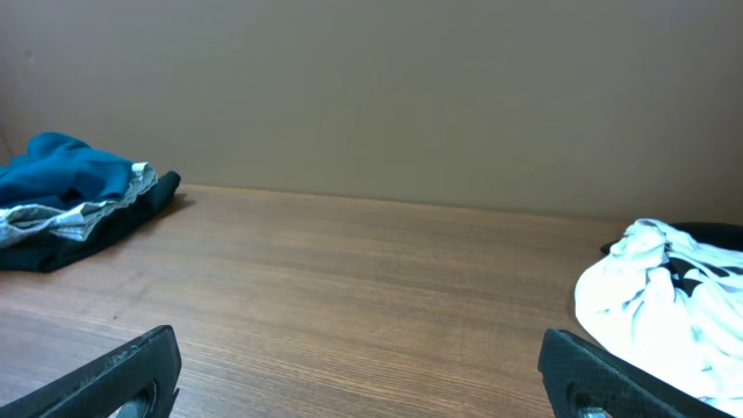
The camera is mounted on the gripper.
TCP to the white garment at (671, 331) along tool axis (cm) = 19.4
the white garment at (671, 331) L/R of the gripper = right
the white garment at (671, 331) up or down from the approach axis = down
